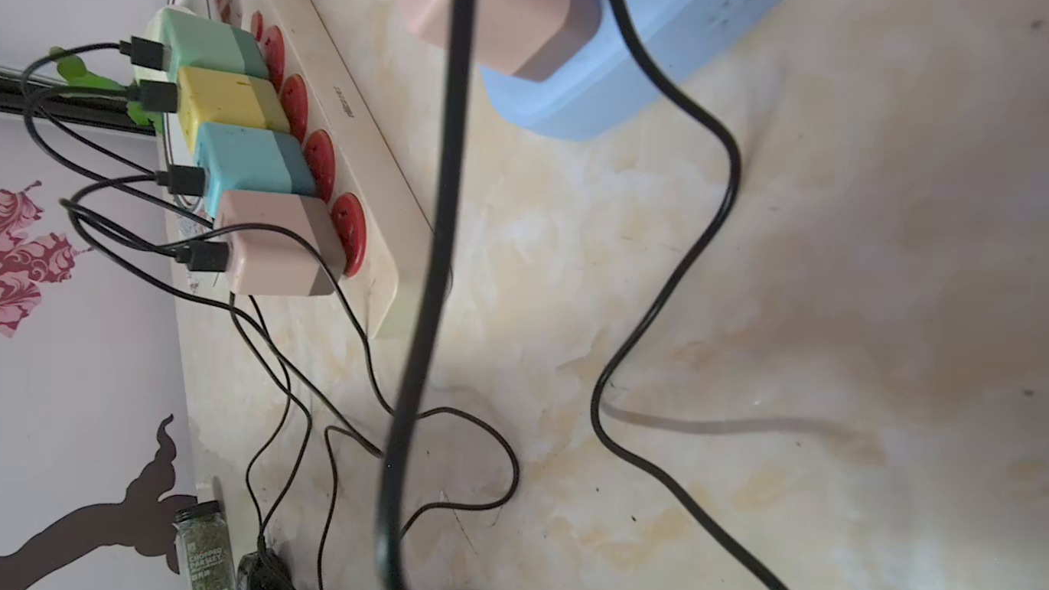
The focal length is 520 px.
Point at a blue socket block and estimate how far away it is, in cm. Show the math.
Position in the image: (247, 159)
Edges: (205, 170), (301, 150)
Size in pixels = √((301 − 205)² + (170 − 150)²) = 98 px
Physical size ≈ 4.7 cm
Distance = focal length × physical size / size in pixels = 520 × 4.7 / 98 = 24.9 cm
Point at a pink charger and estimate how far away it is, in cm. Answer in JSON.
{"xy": [538, 15], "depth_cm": 12.3}
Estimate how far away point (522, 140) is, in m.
0.20
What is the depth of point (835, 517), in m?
0.13
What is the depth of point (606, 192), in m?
0.17
